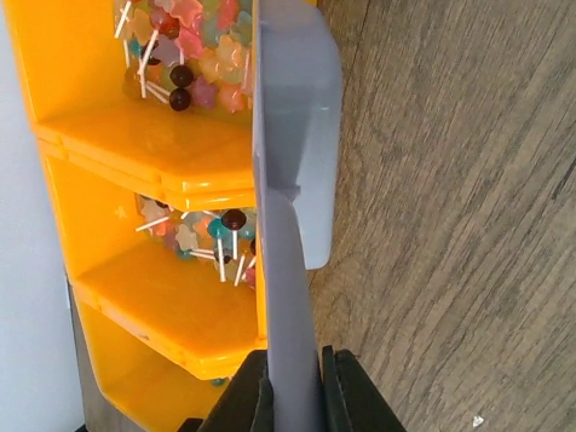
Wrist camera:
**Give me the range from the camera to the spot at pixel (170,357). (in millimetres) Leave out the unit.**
318

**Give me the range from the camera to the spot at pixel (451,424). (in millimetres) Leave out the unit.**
296

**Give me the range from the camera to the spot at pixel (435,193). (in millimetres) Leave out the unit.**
240

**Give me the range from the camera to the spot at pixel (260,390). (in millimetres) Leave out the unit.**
76

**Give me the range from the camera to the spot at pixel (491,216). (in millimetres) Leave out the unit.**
227

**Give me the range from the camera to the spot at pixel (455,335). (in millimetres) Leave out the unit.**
268

